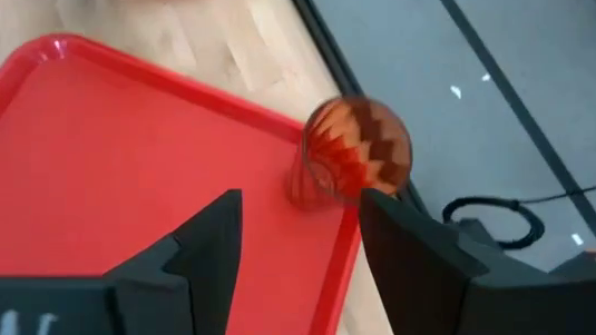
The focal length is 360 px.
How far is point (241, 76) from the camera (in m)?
0.464
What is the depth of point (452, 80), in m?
1.549
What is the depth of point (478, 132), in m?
1.484
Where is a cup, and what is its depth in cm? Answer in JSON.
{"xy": [352, 156], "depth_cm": 36.6}
